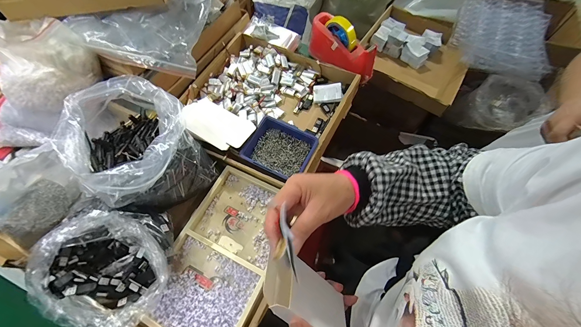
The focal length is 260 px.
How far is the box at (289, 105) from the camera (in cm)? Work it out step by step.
Endpoints: (185, 89), (319, 163)
True size ≈ 38.5 cm
Size in the image = √((319 - 185)² + (163 - 89)²) = 153 px
Distance from the camera = focal length × true size / size in the image = 260 × 38.5 / 153 = 65.4 cm
